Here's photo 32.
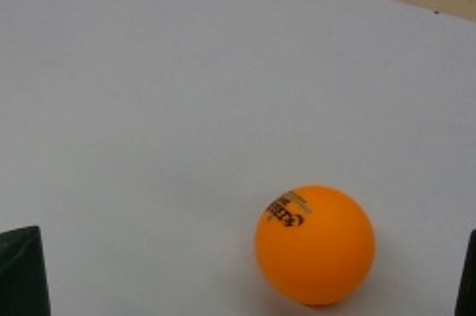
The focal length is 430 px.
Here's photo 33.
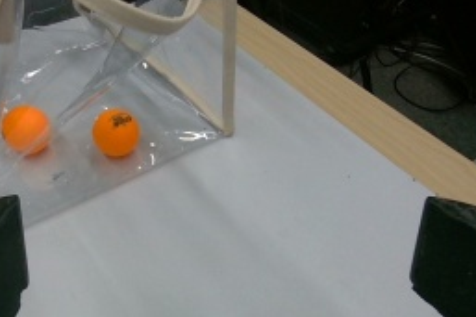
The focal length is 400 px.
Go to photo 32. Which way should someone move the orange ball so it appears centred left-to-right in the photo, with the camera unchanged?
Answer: left
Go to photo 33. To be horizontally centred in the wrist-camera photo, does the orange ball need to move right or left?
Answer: right
